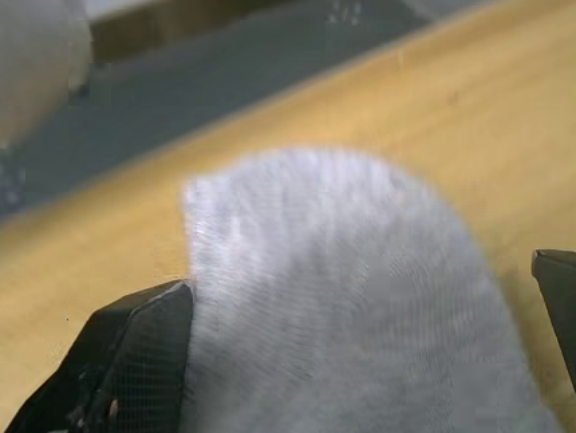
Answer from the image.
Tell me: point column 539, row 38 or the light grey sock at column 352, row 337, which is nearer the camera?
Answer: the light grey sock at column 352, row 337
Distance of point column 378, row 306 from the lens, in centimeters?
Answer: 9.6 centimeters
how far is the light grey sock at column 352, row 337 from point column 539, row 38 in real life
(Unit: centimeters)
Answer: 12.1 centimeters
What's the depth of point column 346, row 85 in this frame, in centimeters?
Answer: 15.4 centimeters
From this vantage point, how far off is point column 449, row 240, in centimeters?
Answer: 10.9 centimeters
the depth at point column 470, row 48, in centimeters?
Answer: 16.0 centimeters
